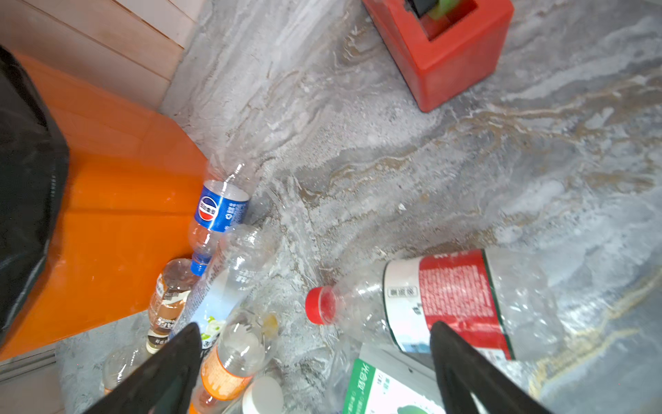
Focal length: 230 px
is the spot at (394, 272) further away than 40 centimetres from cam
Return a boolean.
false

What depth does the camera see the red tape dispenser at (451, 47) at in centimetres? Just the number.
14.7

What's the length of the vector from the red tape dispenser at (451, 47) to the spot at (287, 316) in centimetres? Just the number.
28.1

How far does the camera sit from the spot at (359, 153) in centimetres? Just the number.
24.3

